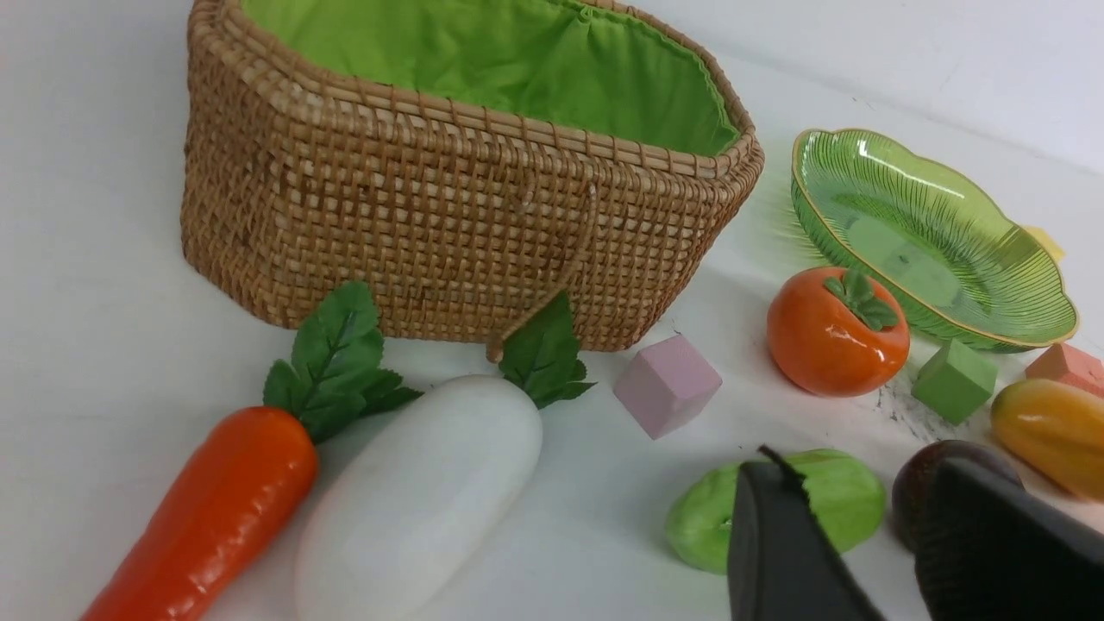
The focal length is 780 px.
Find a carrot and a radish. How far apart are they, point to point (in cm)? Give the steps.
Carrot: pixel (243, 484), depth ≈ 26.3 cm
Radish: pixel (416, 503), depth ≈ 27.2 cm
Difference across the image ≈ 5.7 cm
Depth difference = 27.2 − 26.3 = 0.9 cm
Total distance = √(difference across the image² + depth difference²) = √(5.7² + 0.9²) = 5.8 cm
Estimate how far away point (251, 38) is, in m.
0.293
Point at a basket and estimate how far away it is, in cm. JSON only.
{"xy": [400, 188], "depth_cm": 31.6}
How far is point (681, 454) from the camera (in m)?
0.398
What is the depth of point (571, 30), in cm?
42.8
